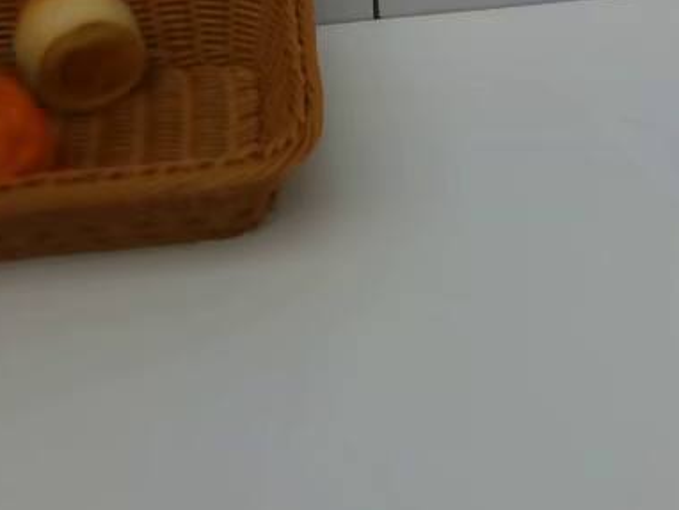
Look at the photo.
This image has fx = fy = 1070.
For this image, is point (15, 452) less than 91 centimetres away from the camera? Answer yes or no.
yes
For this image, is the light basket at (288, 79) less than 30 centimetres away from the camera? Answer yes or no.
no
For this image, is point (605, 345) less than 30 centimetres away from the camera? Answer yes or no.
no
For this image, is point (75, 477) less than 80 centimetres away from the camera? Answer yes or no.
yes
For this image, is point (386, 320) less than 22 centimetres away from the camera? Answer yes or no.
no
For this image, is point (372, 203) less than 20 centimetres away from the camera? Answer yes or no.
no
